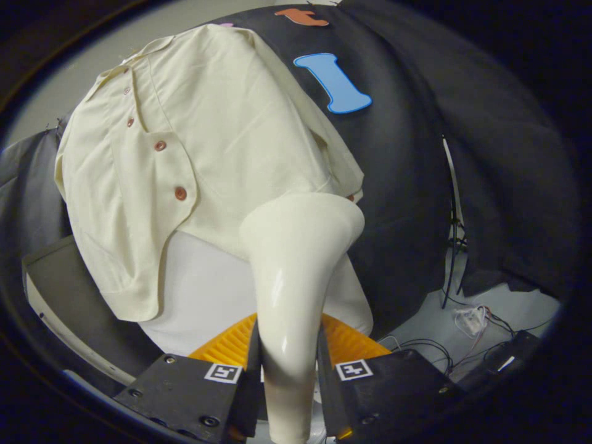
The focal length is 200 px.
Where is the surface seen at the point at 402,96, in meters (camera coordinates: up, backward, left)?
(0.450, -0.439, -0.332)

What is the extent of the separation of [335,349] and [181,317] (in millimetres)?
178

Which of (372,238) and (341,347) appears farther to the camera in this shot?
(372,238)

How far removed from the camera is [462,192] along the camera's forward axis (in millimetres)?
529

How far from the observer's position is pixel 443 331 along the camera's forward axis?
61.9 centimetres

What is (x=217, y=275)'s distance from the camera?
0.582 ft

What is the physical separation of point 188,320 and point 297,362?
0.15m

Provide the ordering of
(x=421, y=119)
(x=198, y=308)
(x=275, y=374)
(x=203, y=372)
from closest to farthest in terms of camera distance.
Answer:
(x=203, y=372) < (x=275, y=374) < (x=198, y=308) < (x=421, y=119)

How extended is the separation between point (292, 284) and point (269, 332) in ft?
0.12

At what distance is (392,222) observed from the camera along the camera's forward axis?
54.1 centimetres

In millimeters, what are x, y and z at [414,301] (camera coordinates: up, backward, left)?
(-373, -679, -501)

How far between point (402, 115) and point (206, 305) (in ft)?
2.24

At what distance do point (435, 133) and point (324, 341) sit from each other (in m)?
0.71

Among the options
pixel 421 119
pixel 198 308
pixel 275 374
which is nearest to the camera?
pixel 275 374

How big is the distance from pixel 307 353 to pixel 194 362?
0.200 feet

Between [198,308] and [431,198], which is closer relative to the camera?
[198,308]

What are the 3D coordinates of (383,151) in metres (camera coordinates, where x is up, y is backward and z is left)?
(0.229, -0.500, -0.245)

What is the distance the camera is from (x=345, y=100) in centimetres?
47.4

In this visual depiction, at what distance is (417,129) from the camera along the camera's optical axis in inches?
18.52

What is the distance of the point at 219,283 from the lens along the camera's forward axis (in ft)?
0.58

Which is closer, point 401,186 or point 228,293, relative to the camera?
point 228,293

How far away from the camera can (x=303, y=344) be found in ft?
0.30

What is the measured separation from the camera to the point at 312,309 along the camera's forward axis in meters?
0.10
